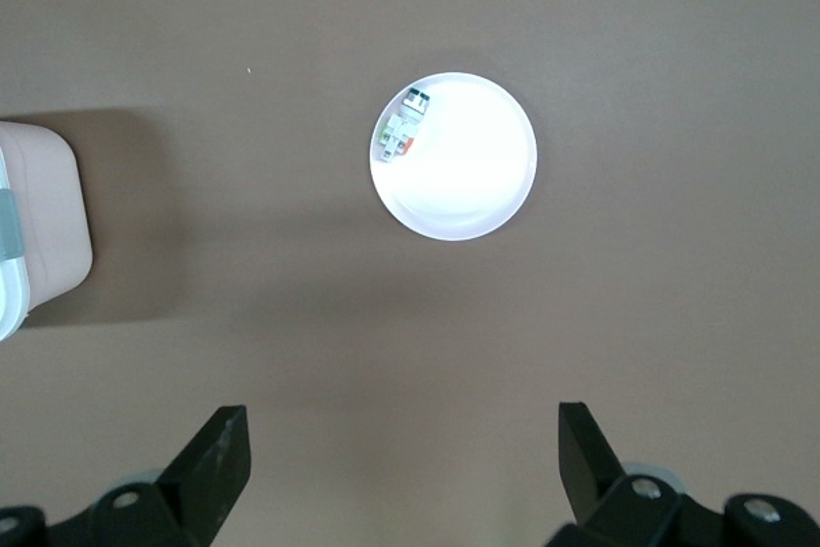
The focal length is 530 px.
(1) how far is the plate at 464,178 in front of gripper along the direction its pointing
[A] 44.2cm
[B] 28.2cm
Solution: A
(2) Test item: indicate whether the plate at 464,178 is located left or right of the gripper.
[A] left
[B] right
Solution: B
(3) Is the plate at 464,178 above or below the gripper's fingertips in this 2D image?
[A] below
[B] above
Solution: B
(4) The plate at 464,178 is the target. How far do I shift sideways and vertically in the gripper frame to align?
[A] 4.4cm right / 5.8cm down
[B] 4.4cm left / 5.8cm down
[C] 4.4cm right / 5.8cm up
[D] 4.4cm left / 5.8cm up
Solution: C
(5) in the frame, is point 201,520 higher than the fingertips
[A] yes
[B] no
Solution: B
